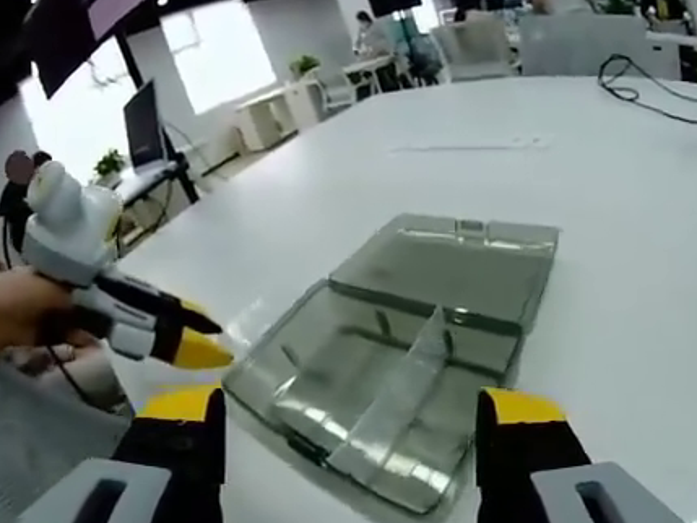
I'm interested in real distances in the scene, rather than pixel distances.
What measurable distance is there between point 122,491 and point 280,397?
0.596 ft

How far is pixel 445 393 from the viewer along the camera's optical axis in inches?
8.05

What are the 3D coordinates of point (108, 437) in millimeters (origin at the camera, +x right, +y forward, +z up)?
(-207, 214, -156)

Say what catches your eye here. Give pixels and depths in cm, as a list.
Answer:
- box [319,371]: 25.6 cm

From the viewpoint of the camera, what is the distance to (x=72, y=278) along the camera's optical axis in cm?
18.0

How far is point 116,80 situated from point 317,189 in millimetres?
4647

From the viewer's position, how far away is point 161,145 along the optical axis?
29.55 inches

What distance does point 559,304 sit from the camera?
8.80 inches

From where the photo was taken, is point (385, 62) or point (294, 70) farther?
point (294, 70)

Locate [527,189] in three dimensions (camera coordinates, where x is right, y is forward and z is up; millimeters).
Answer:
(212, 362, 83)

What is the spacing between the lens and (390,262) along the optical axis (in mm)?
296

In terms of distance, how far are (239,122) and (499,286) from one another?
196.82 inches

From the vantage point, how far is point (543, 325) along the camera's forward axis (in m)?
0.22

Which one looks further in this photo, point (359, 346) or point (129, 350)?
point (359, 346)

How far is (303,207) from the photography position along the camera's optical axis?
20.81 inches

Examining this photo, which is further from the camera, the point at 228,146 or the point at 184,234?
the point at 228,146

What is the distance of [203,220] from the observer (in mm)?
660

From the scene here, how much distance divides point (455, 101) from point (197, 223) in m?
0.70
